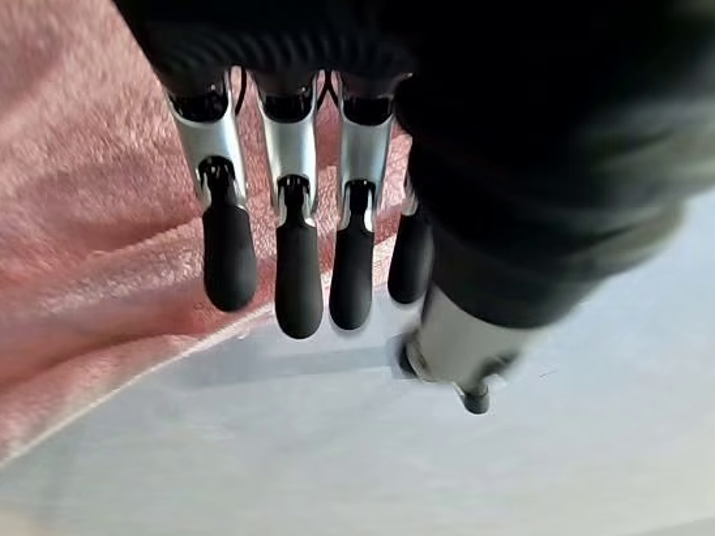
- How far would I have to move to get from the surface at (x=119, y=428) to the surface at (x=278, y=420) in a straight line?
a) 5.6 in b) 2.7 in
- a
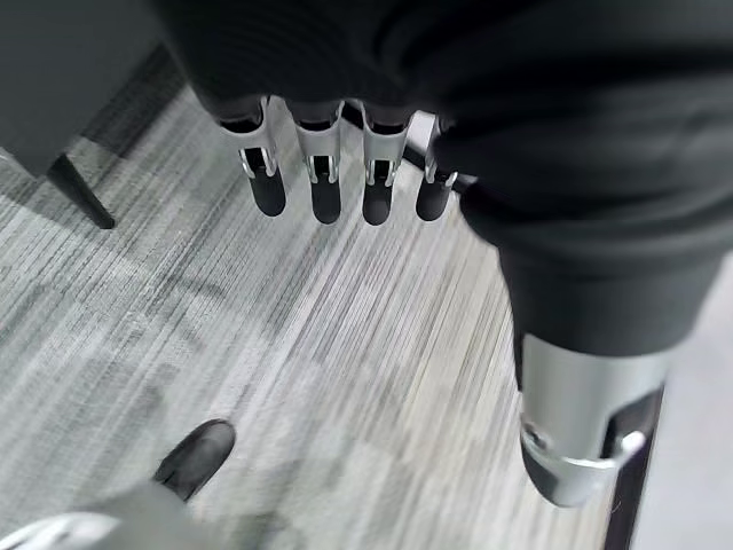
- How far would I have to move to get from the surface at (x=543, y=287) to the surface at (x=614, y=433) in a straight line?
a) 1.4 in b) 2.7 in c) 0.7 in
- a
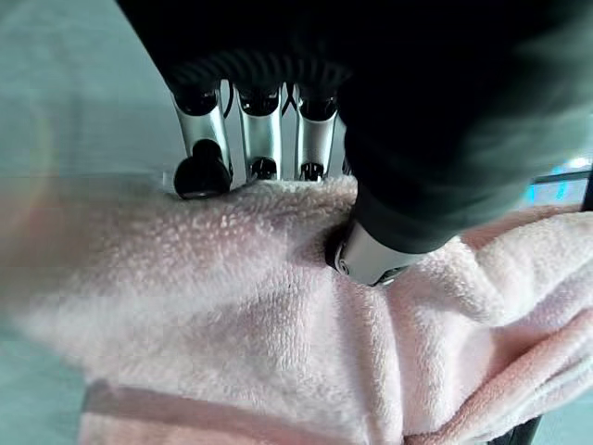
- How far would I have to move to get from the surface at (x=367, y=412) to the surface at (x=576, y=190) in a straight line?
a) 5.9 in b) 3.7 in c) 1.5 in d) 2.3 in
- a
